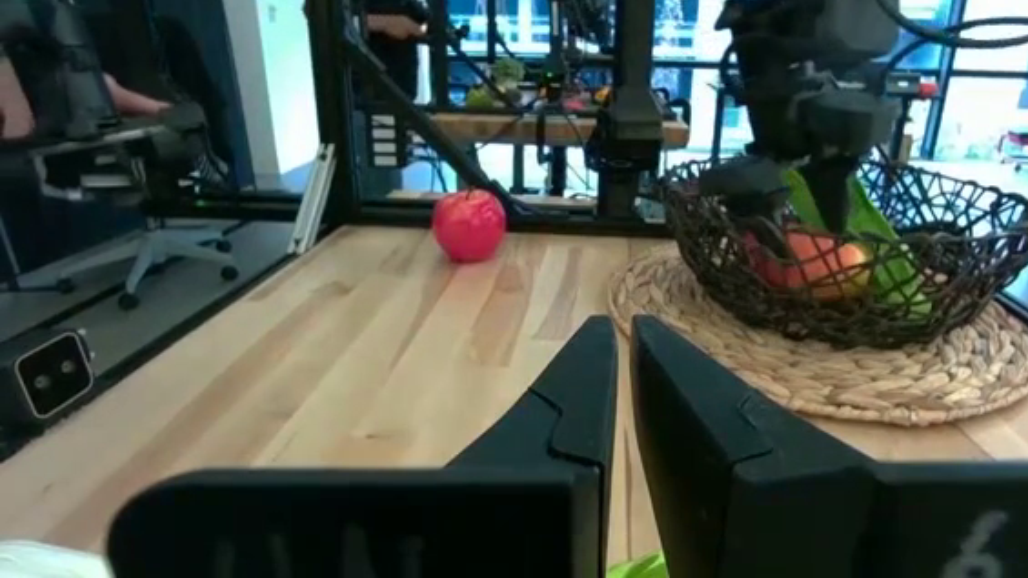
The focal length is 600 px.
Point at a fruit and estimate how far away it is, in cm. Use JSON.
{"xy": [466, 213], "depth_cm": 63.0}
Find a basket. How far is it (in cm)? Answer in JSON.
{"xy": [883, 302], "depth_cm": 42.2}
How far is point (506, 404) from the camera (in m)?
0.408
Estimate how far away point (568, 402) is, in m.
0.073
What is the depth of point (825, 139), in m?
0.439
